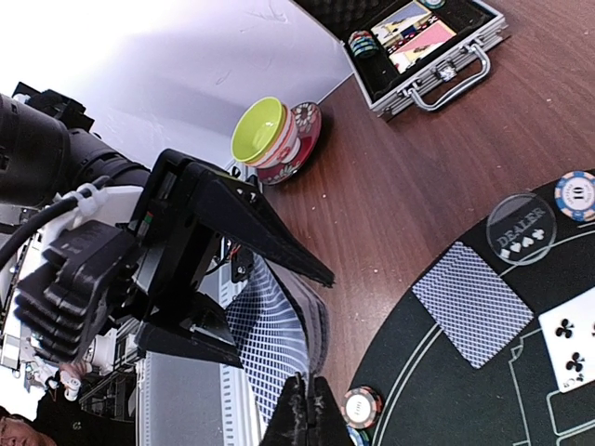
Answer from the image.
is the point at (431, 150) closer than 19 cm to the camera

No.

Distance of the point at (363, 41) from the lens in centimetres?

The range from the camera to the point at (363, 41) is 42.5 cm.

How far does the camera sit from the point at (455, 121) in centimetres?

The camera sees the point at (455, 121) at a depth of 30.5 cm.

how far the point at (113, 388) from the point at (74, 309)
[centimetres]

Measured in 3D, the distance from the point at (113, 388) to the point at (74, 309) is 323.0 cm.

how far away is the point at (113, 388) from the camera in this shot
[centimetres]

The camera sees the point at (113, 388) at a depth of 231.5 cm.

Say the depth of the point at (74, 309). [centimetres]

The point at (74, 309) is at a depth of 6.6 cm.

The point at (282, 150) and the point at (378, 412): which is further from the camera?

Of the point at (282, 150) and the point at (378, 412), the camera is farther from the point at (282, 150).

